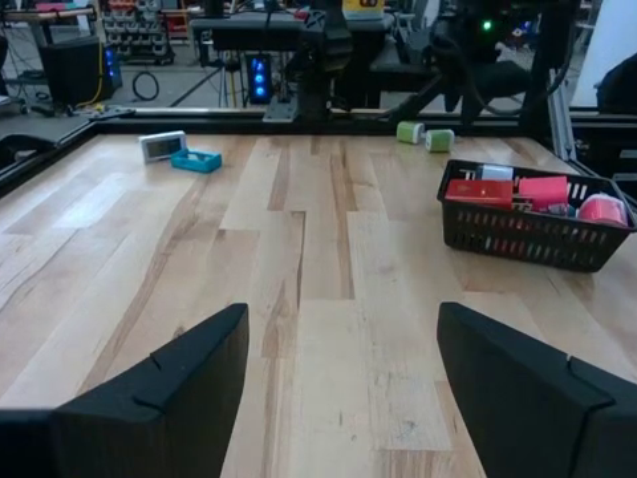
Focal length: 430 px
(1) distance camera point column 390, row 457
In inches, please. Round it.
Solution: Its depth is about 8 in.
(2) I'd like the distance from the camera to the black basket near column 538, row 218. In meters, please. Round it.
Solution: Depth: 0.34 m.
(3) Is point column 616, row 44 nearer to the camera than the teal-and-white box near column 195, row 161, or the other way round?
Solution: The nearer one is the teal-and-white box near column 195, row 161.
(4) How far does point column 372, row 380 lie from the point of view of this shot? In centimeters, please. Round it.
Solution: 26 cm or so.
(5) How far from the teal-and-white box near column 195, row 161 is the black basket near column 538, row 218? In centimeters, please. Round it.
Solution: Around 40 cm, point to point.
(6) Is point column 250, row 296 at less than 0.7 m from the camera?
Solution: yes
